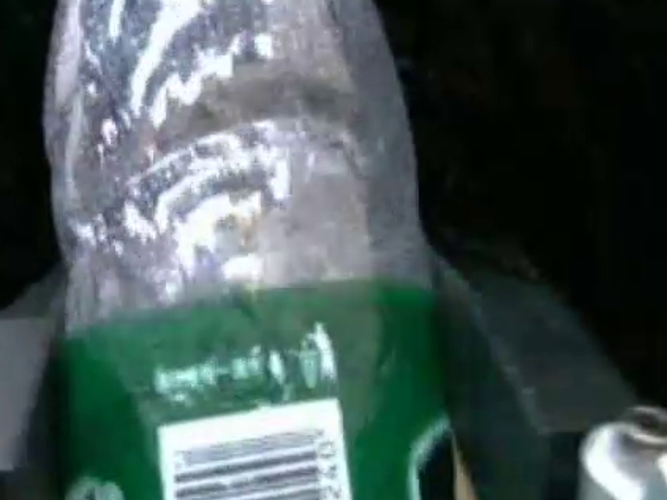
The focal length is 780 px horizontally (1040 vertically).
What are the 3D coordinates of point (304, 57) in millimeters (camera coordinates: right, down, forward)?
(-4, -18, 99)

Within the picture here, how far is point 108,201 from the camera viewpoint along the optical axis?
0.10 metres

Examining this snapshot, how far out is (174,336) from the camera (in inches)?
3.40

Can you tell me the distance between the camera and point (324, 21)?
102mm

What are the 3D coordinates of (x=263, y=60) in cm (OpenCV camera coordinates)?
(-0.9, -1.8, 9.6)

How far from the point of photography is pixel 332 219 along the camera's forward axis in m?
0.10

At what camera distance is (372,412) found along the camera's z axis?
0.09 m

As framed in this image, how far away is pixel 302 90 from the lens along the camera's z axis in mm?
98

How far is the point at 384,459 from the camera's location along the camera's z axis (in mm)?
90

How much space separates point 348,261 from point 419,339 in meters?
0.01

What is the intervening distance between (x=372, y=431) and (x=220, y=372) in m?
0.02

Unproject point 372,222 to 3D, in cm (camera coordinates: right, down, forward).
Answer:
(0.4, -0.3, 9.8)

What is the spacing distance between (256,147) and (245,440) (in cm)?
2.6

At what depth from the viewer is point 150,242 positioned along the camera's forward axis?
9.1 centimetres

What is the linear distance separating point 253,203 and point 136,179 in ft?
0.05

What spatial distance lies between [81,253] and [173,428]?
0.074 feet

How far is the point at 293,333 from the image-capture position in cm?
8.8

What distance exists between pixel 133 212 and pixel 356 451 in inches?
1.32
